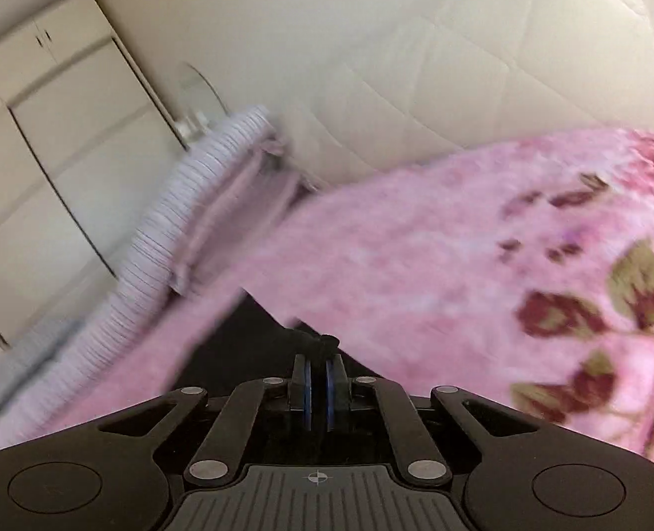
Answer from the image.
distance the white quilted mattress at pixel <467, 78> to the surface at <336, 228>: 32.0 centimetres
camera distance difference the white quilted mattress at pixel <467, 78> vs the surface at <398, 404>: 36.6 centimetres
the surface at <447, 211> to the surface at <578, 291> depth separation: 21.7 centimetres
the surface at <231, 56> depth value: 116.2 centimetres
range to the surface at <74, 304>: 176.9 centimetres
